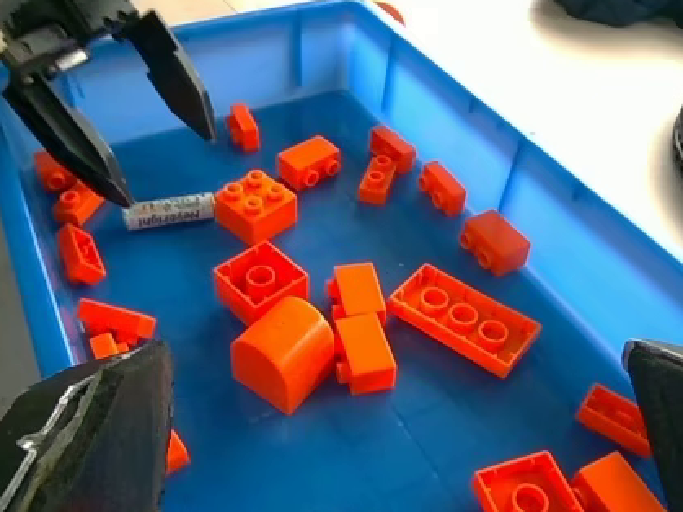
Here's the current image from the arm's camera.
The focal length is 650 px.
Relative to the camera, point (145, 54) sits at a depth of 32.2cm.
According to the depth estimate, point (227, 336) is 28.1cm from the camera.
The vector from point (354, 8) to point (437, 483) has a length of 27.7cm.
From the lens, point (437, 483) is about 23.5cm away.
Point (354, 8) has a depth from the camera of 38.8cm.
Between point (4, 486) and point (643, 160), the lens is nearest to point (4, 486).
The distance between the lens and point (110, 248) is 31.6cm.
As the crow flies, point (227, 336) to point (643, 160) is 27.1cm.
